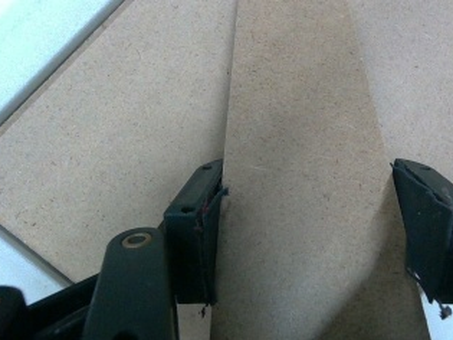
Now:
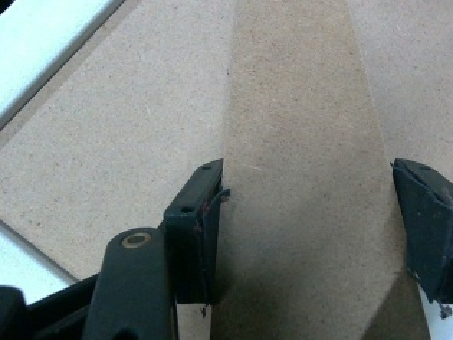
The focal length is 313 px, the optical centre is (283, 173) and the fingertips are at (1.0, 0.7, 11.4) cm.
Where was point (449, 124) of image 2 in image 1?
[451, 124]
